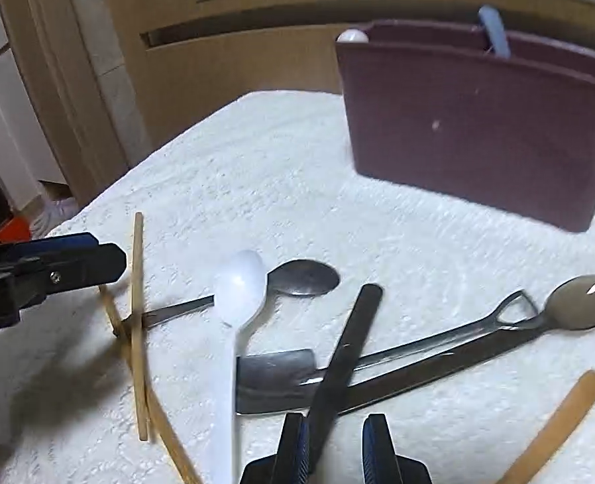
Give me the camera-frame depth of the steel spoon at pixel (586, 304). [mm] 161 mm.
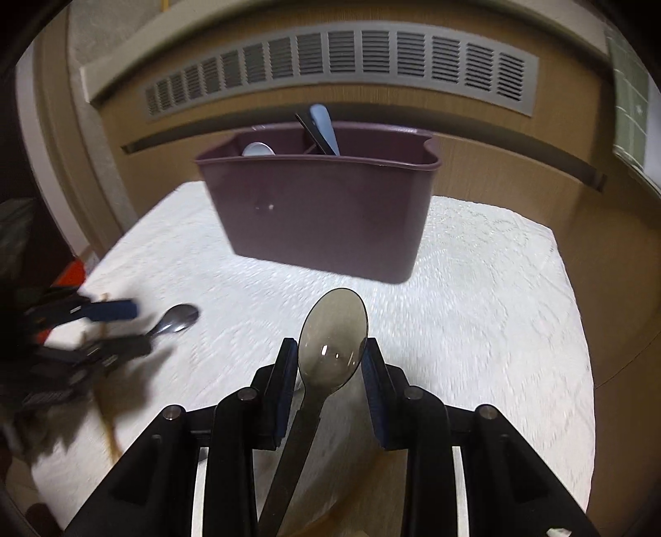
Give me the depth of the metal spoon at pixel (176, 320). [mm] 188 mm.
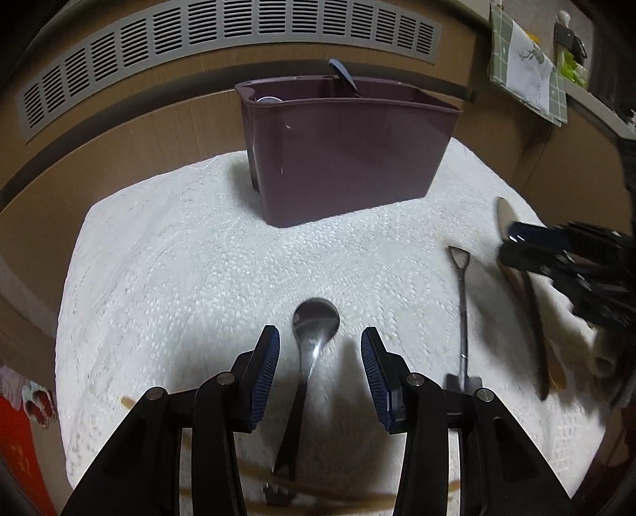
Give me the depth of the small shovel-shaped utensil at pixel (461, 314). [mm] 155 mm.
